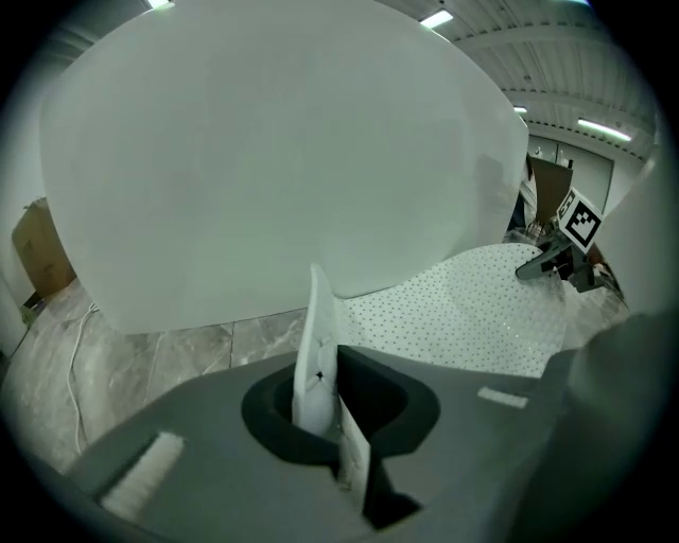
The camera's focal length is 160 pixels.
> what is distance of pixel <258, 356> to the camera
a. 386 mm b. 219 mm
b
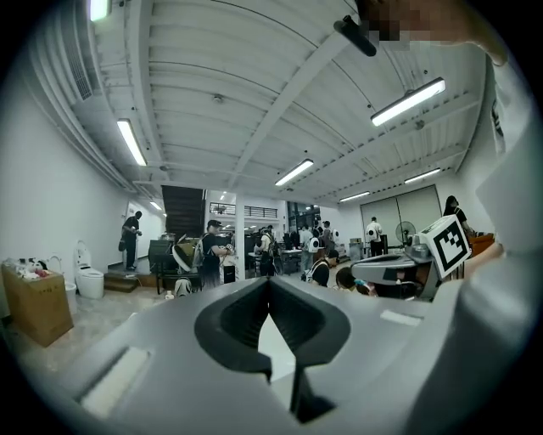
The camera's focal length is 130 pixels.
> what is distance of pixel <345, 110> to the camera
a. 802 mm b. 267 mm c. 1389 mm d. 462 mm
c
